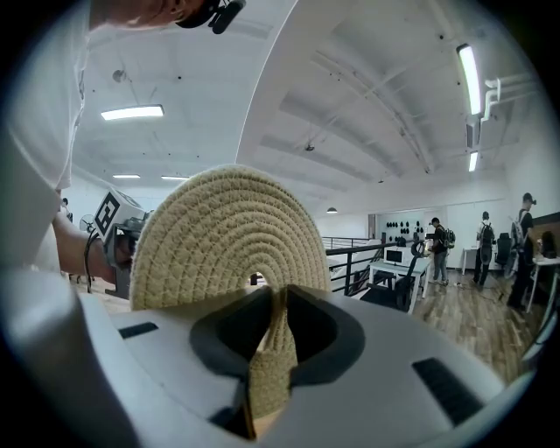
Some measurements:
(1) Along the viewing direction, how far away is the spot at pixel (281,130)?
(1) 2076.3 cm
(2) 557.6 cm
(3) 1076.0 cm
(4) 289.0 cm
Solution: 4
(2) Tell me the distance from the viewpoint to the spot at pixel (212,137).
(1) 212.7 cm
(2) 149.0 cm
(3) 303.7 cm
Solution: 3
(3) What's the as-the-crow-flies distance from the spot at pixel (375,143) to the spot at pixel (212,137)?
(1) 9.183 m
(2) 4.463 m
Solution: 2
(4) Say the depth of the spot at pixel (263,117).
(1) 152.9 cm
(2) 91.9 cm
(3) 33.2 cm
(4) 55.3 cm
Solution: 2
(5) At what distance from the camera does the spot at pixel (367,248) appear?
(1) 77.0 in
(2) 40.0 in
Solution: 1
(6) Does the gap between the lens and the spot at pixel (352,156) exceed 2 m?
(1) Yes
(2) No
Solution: 1
